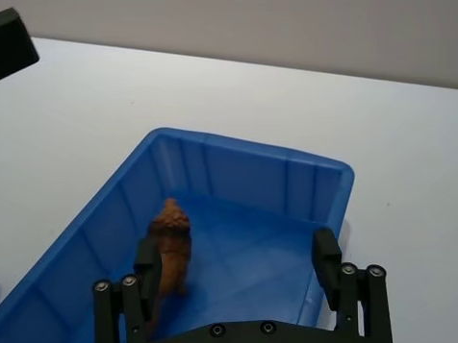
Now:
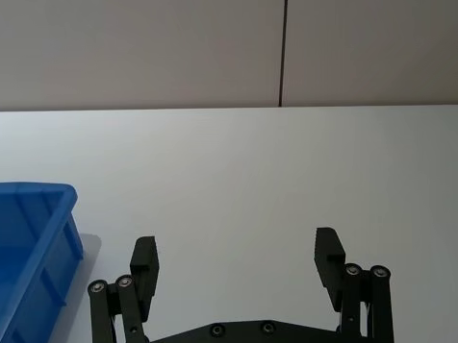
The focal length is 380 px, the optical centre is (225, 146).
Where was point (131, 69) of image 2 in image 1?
[380, 32]
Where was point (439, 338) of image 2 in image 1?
out of view
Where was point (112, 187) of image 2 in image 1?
[355, 166]
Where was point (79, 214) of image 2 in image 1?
hidden
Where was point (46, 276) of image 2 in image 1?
hidden
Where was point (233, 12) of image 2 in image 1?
out of view
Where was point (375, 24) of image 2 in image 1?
out of view
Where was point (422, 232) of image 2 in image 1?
out of view
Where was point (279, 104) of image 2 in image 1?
out of view
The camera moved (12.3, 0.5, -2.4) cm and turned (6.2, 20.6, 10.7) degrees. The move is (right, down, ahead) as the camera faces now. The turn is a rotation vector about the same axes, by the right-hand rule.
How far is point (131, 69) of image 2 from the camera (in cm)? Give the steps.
In image 1: (380, 32)
Lens distortion: small
Corrected for the turn = (380, 32) rotated by (-6.2, -20.6, -10.7) degrees = (217, 70)
Shift in x = 217 - 131 = 86 px
Pixels from centre = 217 - 225 = -8 px
Depth = (focal length * move right - pixels from centre * move ahead) / shift = (380 * 12.3 - (-8) * (-2.4)) / 86 = (4674 - 19.2) / 86 = 4654.8 / 86 = 54.1 cm
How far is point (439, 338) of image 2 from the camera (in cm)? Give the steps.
In image 1: out of view, so can't triangulate
Depth ≈ 28.0 cm
